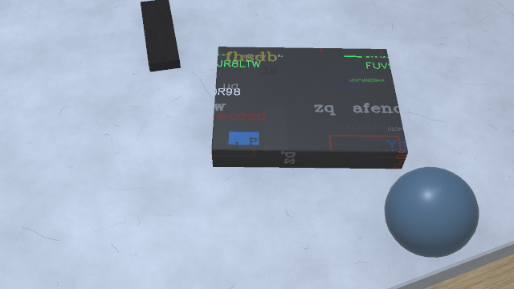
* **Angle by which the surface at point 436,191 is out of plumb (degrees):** 80
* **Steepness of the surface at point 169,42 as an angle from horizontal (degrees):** 0
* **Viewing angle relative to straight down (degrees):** 38
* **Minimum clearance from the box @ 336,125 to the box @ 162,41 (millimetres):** 38
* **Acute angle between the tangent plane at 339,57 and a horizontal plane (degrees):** 0
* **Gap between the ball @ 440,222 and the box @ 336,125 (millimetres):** 29
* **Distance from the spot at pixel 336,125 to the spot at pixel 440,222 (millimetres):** 130
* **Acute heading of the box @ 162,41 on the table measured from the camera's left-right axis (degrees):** 78
